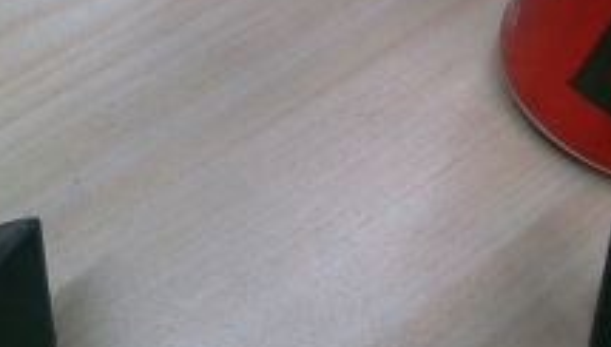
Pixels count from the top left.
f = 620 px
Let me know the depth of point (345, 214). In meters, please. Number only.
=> 0.111
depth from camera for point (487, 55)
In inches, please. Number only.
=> 5.2
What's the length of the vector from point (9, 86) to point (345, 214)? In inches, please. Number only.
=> 2.8
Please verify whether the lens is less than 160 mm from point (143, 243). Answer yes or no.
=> Yes.
